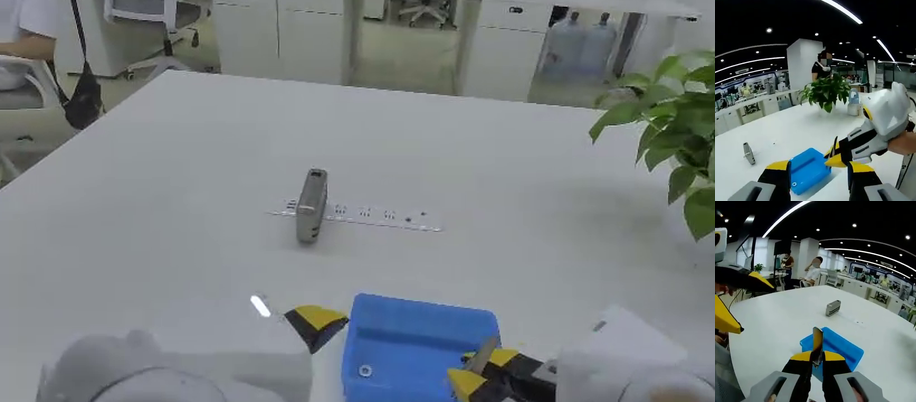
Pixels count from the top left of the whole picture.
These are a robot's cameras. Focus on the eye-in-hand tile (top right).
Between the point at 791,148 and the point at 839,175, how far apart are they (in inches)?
10.65

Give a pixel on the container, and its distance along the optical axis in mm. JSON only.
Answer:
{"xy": [805, 169], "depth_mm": 316}

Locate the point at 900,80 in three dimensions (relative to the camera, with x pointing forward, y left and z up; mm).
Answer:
(4026, -4596, 1281)

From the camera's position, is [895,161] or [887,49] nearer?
[895,161]

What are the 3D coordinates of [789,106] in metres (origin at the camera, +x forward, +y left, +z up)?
(3.646, 0.945, -0.209)

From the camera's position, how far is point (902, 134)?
119 mm

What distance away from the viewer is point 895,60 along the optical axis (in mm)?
3946

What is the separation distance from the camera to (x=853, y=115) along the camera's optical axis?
2.437 feet

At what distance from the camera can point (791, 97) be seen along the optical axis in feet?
12.68

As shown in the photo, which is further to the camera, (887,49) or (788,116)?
(887,49)

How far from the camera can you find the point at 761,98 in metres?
2.39

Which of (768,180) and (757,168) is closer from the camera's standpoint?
(768,180)

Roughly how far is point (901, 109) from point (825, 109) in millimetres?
608

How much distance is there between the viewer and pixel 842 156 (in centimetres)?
16.2

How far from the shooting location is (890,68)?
433.7 centimetres

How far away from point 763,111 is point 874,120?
9.702 ft

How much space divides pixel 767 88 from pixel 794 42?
1.76 metres

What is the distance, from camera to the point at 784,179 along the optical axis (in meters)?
0.06
